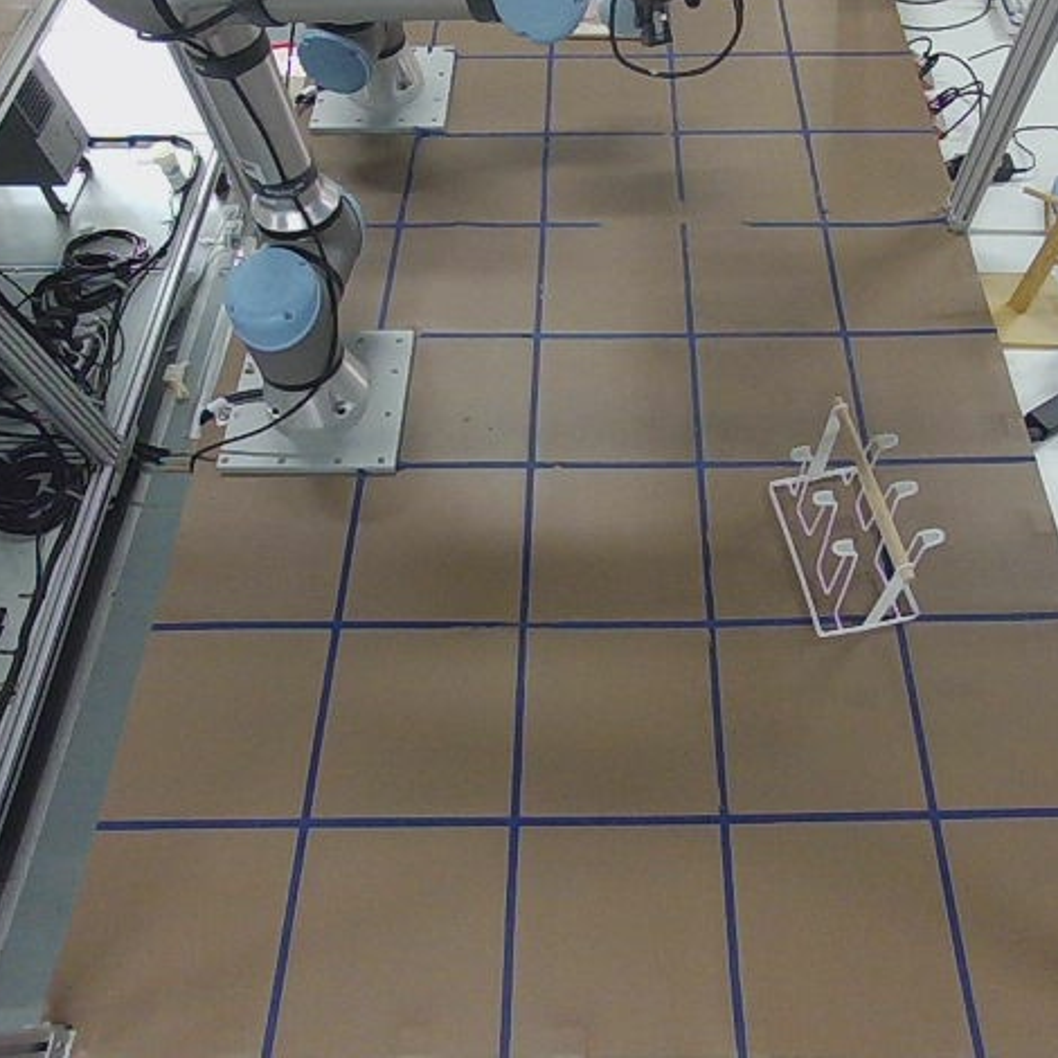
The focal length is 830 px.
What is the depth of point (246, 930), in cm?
89.3
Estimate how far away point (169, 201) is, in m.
2.401
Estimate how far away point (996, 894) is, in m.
0.903
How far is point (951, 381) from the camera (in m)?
1.251
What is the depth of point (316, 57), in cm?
133.3
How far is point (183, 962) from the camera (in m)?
0.875
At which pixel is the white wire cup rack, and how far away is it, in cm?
(838, 516), 113.9 cm
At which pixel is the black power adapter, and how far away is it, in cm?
(1041, 419), 128.1 cm
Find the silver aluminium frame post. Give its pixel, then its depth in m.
(1045, 23), 1.103 m
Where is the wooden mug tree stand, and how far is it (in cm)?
(1029, 305), 139.2 cm
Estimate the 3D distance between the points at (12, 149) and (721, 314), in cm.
205.9
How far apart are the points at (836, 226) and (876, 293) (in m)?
0.159
